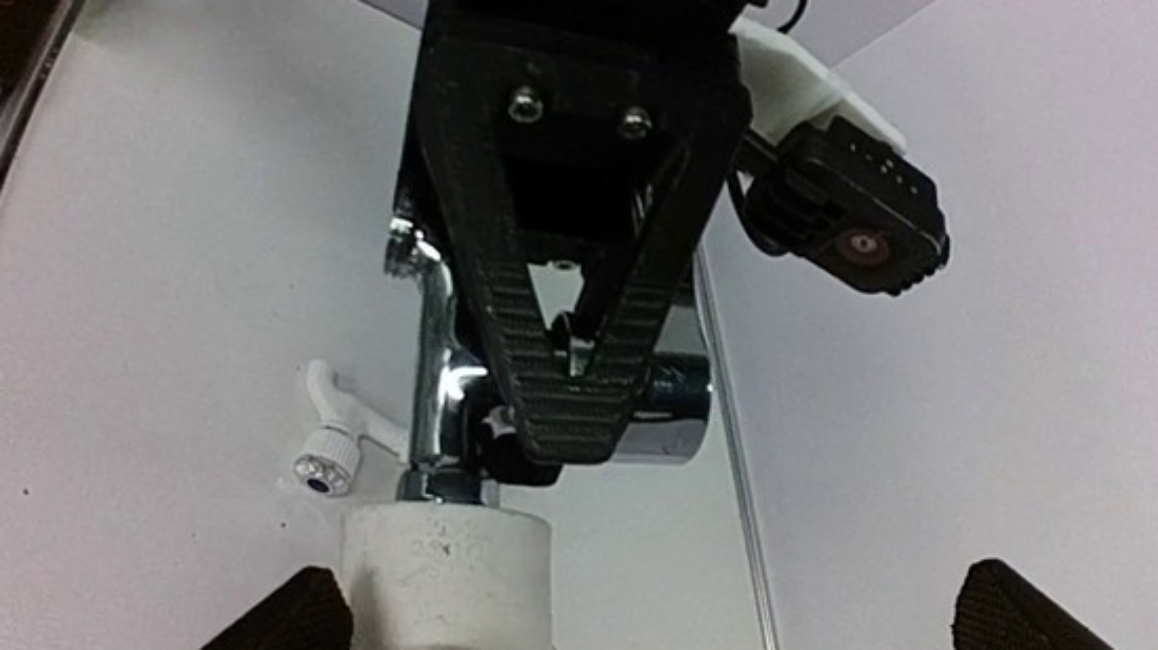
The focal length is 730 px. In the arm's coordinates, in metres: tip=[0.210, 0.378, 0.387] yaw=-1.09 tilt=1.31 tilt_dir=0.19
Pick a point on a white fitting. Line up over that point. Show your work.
White fitting: pixel (438, 575)
Where the gripper would land: (543, 630)
Gap right in the picture ≈ -0.020 m
Gap up in the picture ≈ 0.005 m
Picture right, in the arm's axes = (cos(yaw), sin(yaw)) = (cos(-1.09), sin(-1.09)) = (0.462, -0.887)
Picture up, in the arm's axes = (-sin(yaw), cos(yaw)) = (0.887, 0.462)
Move = gap right · picture right + gap up · picture up = -0.020 · (0.462, -0.887) + 0.005 · (0.887, 0.462) = (-0.005, 0.020) m
Target = tip + move = (0.210, 0.378) + (-0.005, 0.020) = (0.205, 0.398) m
Length of the move = √((-0.005)² + 0.020²) = 0.021 m
Lined up before moving (within 0.02 m)? 0.021 ≥ 0.02, so no
